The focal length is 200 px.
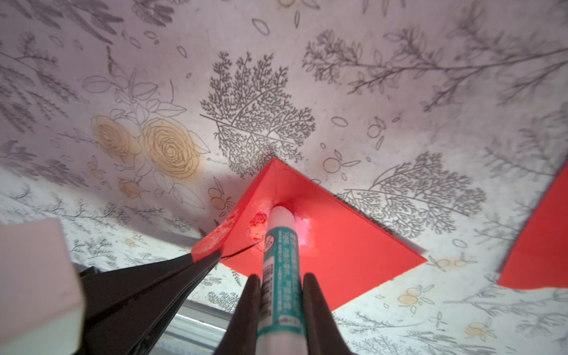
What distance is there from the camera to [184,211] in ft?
0.523

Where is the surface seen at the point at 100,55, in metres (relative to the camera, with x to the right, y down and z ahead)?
(-0.098, -0.060, 0.108)

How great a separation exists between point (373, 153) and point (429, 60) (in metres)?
0.040

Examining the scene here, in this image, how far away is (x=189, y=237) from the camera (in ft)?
0.574

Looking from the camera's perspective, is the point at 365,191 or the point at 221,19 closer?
the point at 221,19

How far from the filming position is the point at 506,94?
79 millimetres

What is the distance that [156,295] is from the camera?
4.45 inches

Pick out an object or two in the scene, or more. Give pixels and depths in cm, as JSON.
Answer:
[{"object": "glue stick", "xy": [280, 242], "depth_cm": 9.3}]

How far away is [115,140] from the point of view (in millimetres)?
134

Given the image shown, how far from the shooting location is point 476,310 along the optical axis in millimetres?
146

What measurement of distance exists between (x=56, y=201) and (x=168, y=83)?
0.523 ft

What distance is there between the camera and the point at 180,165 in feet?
0.451

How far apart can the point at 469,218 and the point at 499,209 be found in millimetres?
14

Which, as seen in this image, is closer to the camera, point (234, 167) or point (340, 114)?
point (340, 114)

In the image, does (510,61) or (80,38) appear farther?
(80,38)

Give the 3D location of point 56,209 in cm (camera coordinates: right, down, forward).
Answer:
(-19.8, 2.9, 17.7)

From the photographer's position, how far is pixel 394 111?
0.286 ft

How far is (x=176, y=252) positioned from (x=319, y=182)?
0.156m
